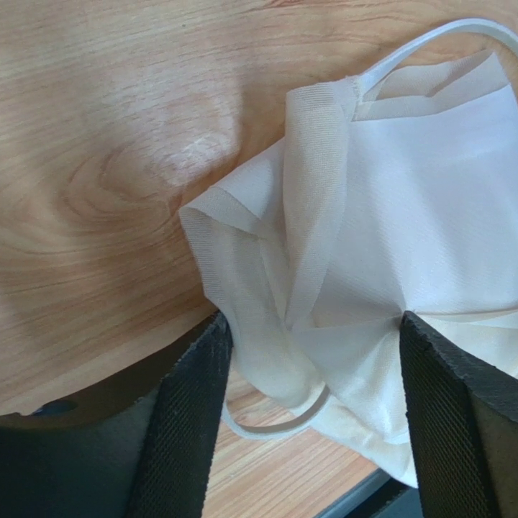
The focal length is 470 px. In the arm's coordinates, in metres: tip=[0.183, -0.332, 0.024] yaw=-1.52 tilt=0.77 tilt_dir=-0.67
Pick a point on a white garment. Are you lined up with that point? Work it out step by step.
White garment: at (388, 216)
Spot straight below the gripper: (314, 323)
Error right in the picture ≈ 0.021 m
Error up in the picture ≈ 0.034 m
Picture right, in the arm's axes = (cos(yaw), sin(yaw)) = (cos(-1.52), sin(-1.52)) = (0.051, -0.999)
Picture up, in the arm's axes = (-sin(yaw), cos(yaw)) = (0.999, 0.051)
Move = error right * picture right + error up * picture up = 0.021 * (0.051, -0.999) + 0.034 * (0.999, 0.051) = (0.035, -0.019) m
Goal = tip + move = (0.183, -0.332) + (0.035, -0.019) = (0.218, -0.351) m
Length of the move = sqrt(0.035^2 + (-0.019)^2) = 0.040 m
Lined up (within 0.02 m)? 0.040 >= 0.02, so no
